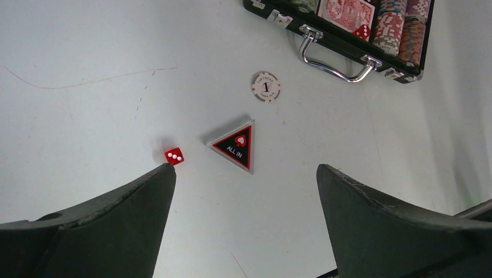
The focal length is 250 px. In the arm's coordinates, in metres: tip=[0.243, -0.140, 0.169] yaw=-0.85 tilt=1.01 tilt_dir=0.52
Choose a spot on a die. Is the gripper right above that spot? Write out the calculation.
Die: pixel (176, 157)
Going straight down, the gripper lands at: (203, 165)
Offset right in the image ~ -0.032 m
Offset up in the image ~ 0.009 m
Image right, in the arm's axes = (cos(yaw), sin(yaw)) = (cos(-0.85), sin(-0.85)) = (0.660, -0.751)
Image up, in the arm's axes = (-sin(yaw), cos(yaw)) = (0.751, 0.660)
Move = offset right * image right + offset up * image up = -0.032 * (0.660, -0.751) + 0.009 * (0.751, 0.660) = (-0.014, 0.030) m
Goal = tip + move = (0.243, -0.140) + (-0.014, 0.030) = (0.229, -0.110) m
Distance to move = sqrt((-0.014)**2 + 0.030**2) = 0.033 m
Lined up (within 0.02 m)? 0.033 >= 0.02, so no
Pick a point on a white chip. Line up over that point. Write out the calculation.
White chip: pixel (265, 85)
Going straight down, the gripper lands at: (203, 165)
Offset right in the image ~ 0.080 m
Offset up in the image ~ 0.107 m
Image right, in the arm's axes = (cos(yaw), sin(yaw)) = (cos(-0.85), sin(-0.85)) = (0.660, -0.751)
Image up, in the arm's axes = (-sin(yaw), cos(yaw)) = (0.751, 0.660)
Move = offset right * image right + offset up * image up = 0.080 * (0.660, -0.751) + 0.107 * (0.751, 0.660) = (0.133, 0.011) m
Goal = tip + move = (0.243, -0.140) + (0.133, 0.011) = (0.376, -0.129) m
Distance to move = sqrt(0.133**2 + 0.011**2) = 0.133 m
Lined up before the move (within 0.02 m)? 0.133 >= 0.02, so no
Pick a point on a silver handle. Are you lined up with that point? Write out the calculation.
Silver handle: pixel (313, 34)
Going straight down, the gripper lands at: (203, 165)
Offset right in the image ~ 0.137 m
Offset up in the image ~ 0.173 m
Image right, in the arm's axes = (cos(yaw), sin(yaw)) = (cos(-0.85), sin(-0.85)) = (0.660, -0.751)
Image up, in the arm's axes = (-sin(yaw), cos(yaw)) = (0.751, 0.660)
Move = offset right * image right + offset up * image up = 0.137 * (0.660, -0.751) + 0.173 * (0.751, 0.660) = (0.220, 0.011) m
Goal = tip + move = (0.243, -0.140) + (0.220, 0.011) = (0.463, -0.129) m
Distance to move = sqrt(0.220**2 + 0.011**2) = 0.220 m
Lined up (within 0.02 m)? 0.220 >= 0.02, so no
